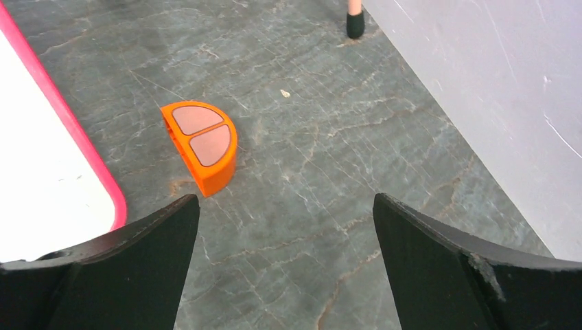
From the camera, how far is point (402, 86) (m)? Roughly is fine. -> 0.30 meters from the camera.
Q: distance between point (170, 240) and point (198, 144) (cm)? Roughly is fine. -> Roughly 9 centimeters in a straight line.
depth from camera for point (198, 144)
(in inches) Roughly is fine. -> Estimated at 8 inches.
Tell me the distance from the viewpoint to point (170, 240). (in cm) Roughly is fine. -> 11 centimeters.
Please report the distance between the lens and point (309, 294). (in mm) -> It's about 192 millimeters away.
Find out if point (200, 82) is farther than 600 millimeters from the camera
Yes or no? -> No.
